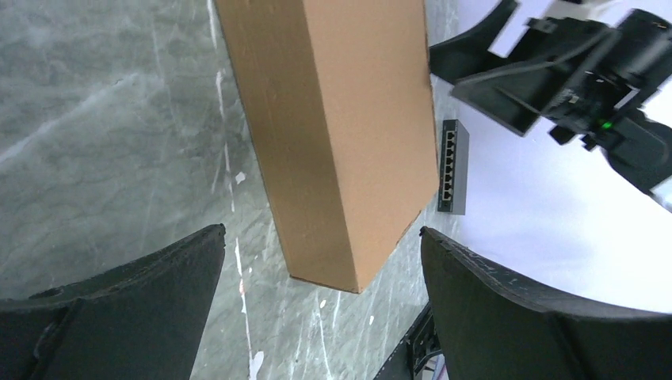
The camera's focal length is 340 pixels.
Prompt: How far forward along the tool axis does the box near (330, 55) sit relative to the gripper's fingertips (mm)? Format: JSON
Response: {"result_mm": 94}

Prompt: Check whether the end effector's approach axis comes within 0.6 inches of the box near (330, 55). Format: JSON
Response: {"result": false}

